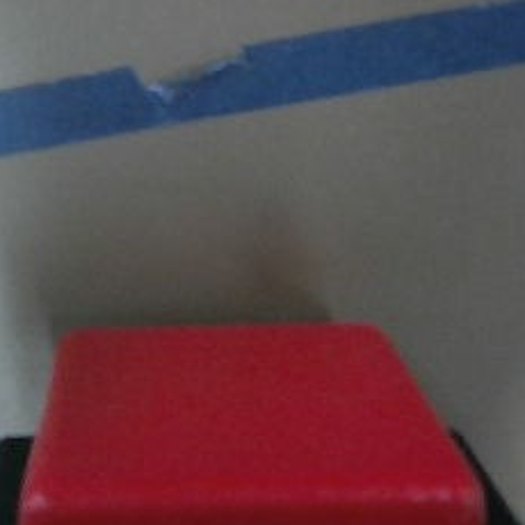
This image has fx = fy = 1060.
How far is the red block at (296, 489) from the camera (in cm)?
11.4
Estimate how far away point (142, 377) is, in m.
0.143
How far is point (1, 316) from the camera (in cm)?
16.5
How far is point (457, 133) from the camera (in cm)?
16.0
